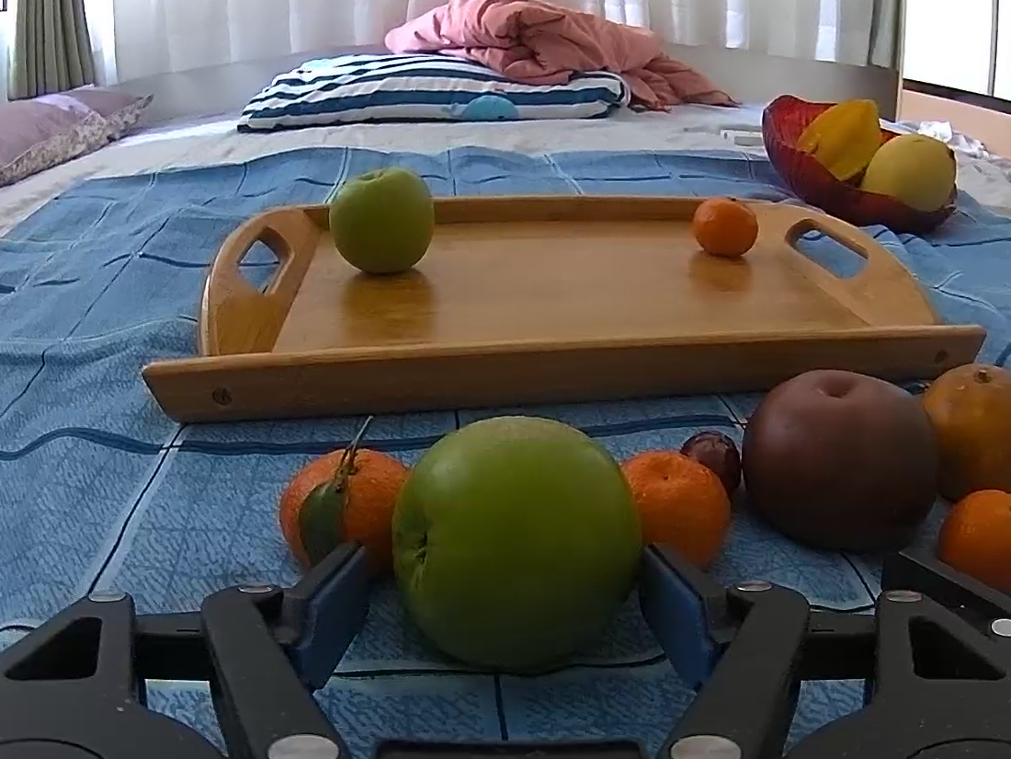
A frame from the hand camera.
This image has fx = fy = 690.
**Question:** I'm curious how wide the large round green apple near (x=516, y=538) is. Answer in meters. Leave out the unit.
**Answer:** 0.054

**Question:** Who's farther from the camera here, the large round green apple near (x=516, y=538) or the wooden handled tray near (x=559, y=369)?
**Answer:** wooden handled tray

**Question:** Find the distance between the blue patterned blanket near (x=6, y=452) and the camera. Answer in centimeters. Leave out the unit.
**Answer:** 22.6

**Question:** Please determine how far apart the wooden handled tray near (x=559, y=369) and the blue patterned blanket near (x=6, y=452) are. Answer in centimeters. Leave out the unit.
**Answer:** 22.9

